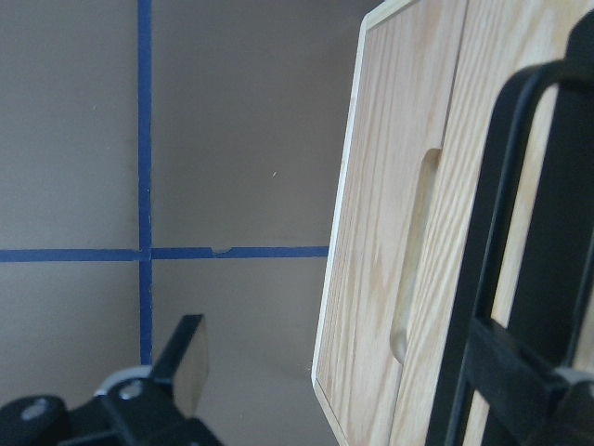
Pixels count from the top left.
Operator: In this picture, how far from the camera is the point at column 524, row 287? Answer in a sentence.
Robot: The point at column 524, row 287 appears at a camera distance of 14.9 centimetres.
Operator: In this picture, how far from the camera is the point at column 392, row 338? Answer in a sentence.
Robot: The point at column 392, row 338 appears at a camera distance of 26.5 centimetres.
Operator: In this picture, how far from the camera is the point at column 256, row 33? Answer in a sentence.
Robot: The point at column 256, row 33 appears at a camera distance of 34.8 centimetres.
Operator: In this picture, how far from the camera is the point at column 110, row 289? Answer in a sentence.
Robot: The point at column 110, row 289 appears at a camera distance of 36.1 centimetres.
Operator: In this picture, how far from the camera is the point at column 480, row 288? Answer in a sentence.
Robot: The point at column 480, row 288 appears at a camera distance of 14.0 centimetres.
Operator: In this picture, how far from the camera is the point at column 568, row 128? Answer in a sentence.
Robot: The point at column 568, row 128 appears at a camera distance of 13.7 centimetres.
